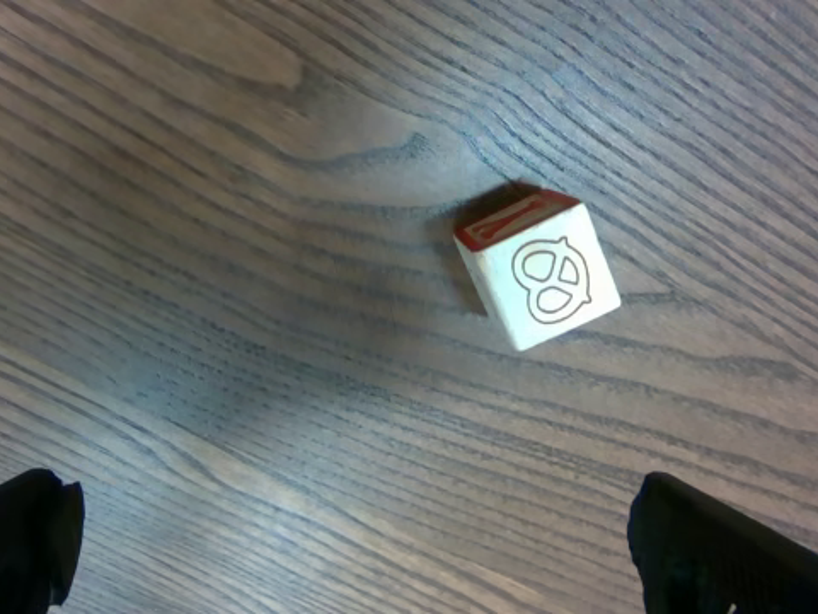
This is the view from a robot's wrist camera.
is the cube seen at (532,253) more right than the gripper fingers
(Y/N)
Y
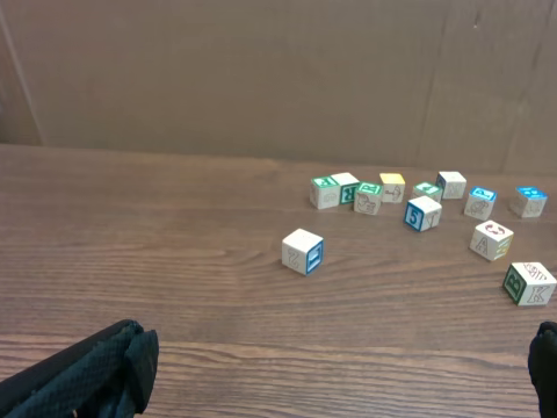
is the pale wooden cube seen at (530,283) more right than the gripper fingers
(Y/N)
Y
